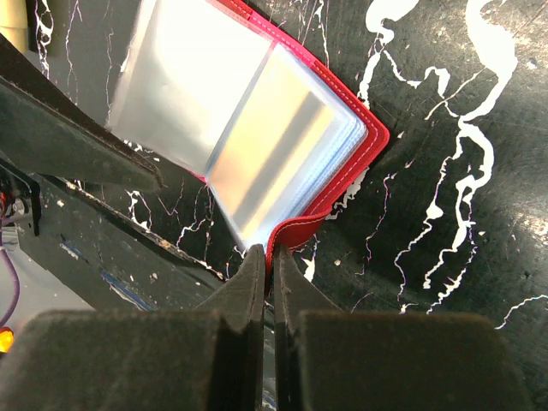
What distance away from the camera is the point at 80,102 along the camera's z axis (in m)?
0.281

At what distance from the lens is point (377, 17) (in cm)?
14.8

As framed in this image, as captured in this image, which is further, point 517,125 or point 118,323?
point 517,125

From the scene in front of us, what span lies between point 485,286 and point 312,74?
0.130 m

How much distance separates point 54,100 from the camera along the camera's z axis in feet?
0.408

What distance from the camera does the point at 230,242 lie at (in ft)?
0.759

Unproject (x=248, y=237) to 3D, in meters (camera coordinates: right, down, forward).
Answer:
(-0.015, 0.016, 0.193)

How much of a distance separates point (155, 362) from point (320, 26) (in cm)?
17.1

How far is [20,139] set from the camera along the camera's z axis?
0.445 feet

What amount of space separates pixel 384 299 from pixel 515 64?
0.403 ft

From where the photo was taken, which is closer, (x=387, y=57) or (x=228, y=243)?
(x=387, y=57)

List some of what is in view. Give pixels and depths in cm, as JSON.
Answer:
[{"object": "yellow-orange card", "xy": [270, 158], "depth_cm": 18.2}]

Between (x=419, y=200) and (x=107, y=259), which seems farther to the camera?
(x=107, y=259)

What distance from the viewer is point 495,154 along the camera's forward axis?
0.455ft

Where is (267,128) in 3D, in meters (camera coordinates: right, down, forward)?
(-0.004, -0.043, 0.180)

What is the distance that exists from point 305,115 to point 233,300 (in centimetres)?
11.0

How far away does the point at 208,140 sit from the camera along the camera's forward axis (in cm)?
20.4

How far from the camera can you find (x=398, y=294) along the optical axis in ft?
0.583
